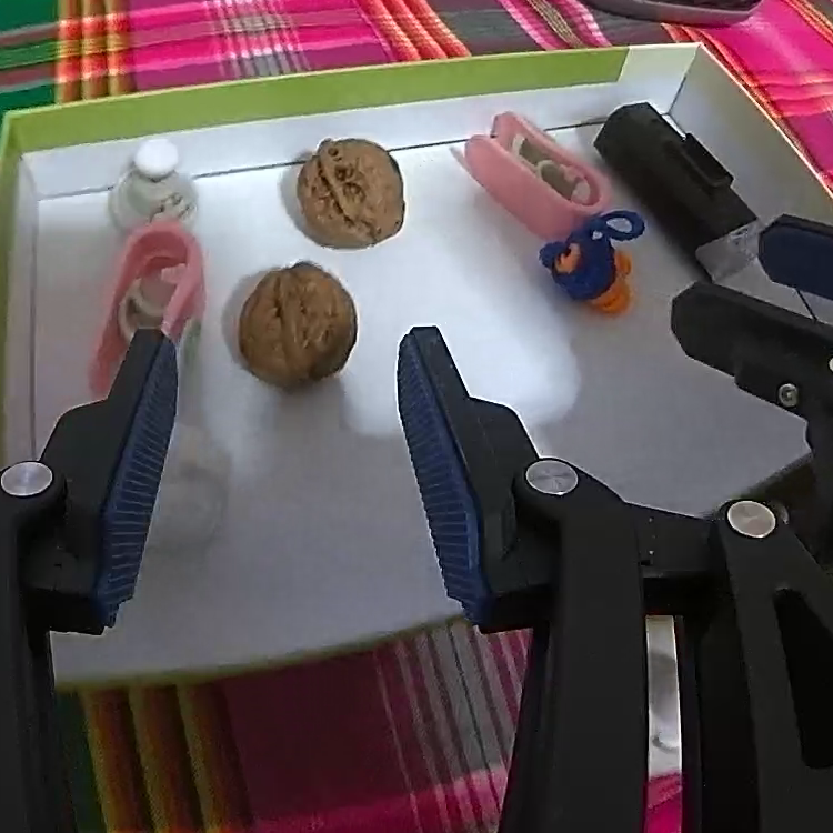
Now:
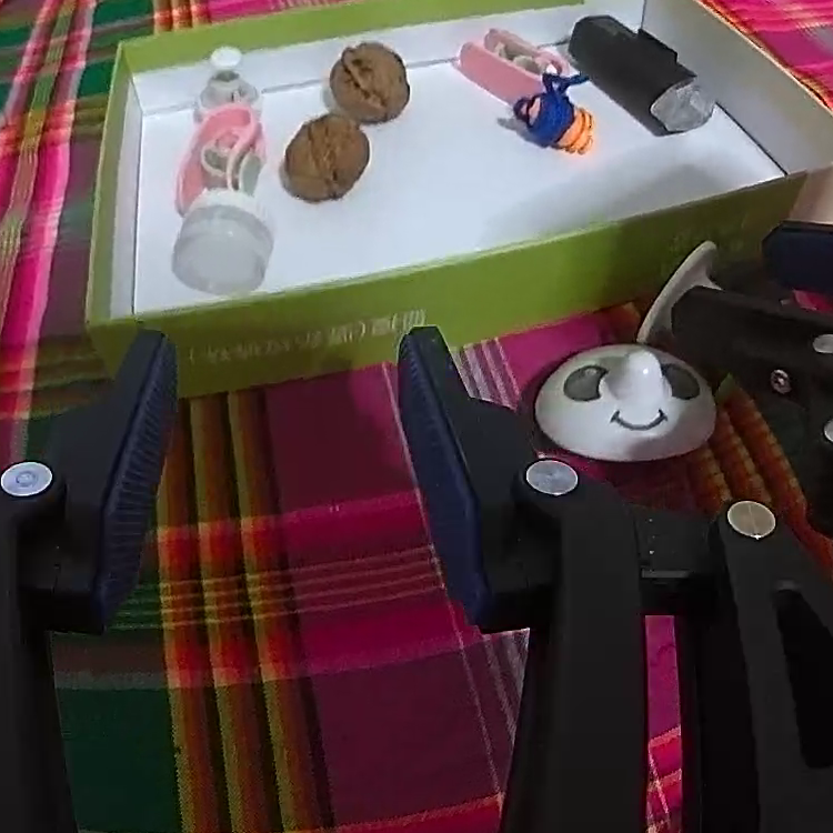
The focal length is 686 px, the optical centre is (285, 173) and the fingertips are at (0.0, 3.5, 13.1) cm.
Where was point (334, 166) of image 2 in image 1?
[312, 360]
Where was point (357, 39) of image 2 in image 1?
[336, 125]
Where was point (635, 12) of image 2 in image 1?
[669, 94]
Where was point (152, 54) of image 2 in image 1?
[51, 128]
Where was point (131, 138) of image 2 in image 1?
[24, 246]
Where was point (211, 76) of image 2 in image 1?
[134, 169]
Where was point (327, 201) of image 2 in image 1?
[298, 389]
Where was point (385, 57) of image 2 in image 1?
[378, 162]
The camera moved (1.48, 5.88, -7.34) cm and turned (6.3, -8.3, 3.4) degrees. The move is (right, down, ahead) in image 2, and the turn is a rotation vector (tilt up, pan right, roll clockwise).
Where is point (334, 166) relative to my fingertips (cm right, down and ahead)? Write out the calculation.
In image 1: (312, 360)
Lens distortion: small
Without the rotation = (312, 360) rotated by (-6.3, 8.3, -3.4) degrees = (430, 443)
Disparity in y = 443 - 166 = 277 px
Pixels from centre = 443 - 173 = 270 px
Depth = (focal length * move down - pixels from centre * move ahead) / disparity = (686 * 5.88 - 270 * (-7.34)) / 277 = (4033.68 - (-1981.8)) / 277 = 6015.48 / 277 = 21.7 cm
Right of the camera = (x - centre x) * depth / focal length = (334 - 285) * 21.7 / 686 = 1.6 cm
Down from the camera = (y - centre y) * depth / focal length = (166 - 173) * 21.7 / 686 = -0.2 cm
Offset = (right, down, depth) - fingertips = (1.6, -0.2, 21.7) - (0.0, 3.5, 13.1) = (1.6, -3.7, 8.6) cm
Between the fingers? no
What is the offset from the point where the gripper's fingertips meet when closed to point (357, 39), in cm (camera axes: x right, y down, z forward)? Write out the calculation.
In image 1: (336, 125)
Lens distortion: small
Without the rotation = (336, 125) rotated by (-6.3, 8.3, -3.4) degrees = (437, 194)
Disparity in y = 194 - 39 = 155 px
Pixels from centre = 194 - 173 = 21 px
Depth = (focal length * move down - pixels from centre * move ahead) / disparity = (686 * 5.88 - 21 * (-7.34)) / 155 = (4033.68 - (-154.14)) / 155 = 4187.82 / 155 = 27.0 cm
Right of the camera = (x - centre x) * depth / focal length = (357 - 285) * 27.0 / 686 = 2.8 cm
Down from the camera = (y - centre y) * depth / focal length = (39 - 173) * 27.0 / 686 = -5.3 cm
Offset = (right, down, depth) - fingertips = (2.8, -5.3, 27.0) - (0.0, 3.5, 13.1) = (2.8, -8.8, 13.9) cm
Between the fingers? no
